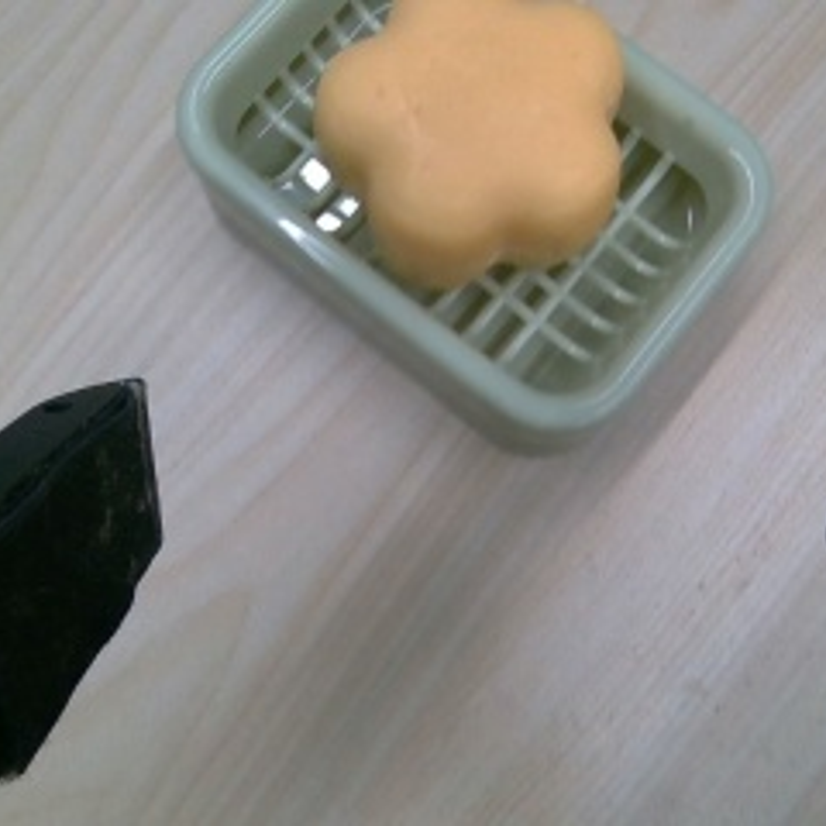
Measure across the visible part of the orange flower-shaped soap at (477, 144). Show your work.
Physical size: about 5.9 cm
Endpoints: (321, 144), (617, 144)
Size in pixels = 617 - 321 = 296 px
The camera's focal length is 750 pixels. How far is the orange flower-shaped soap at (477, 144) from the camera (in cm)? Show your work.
Distance from the camera = focal length * physical size / size in pixels = 750 * 5.9 / 296 = 14.9 cm
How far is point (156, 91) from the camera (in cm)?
20.0
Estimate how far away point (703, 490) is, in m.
0.183
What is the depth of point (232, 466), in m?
0.184
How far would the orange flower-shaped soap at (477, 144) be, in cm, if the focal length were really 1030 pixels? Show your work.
Distance from the camera = focal length * physical size / size in pixels = 1030 * 5.9 / 296 = 20.5 cm
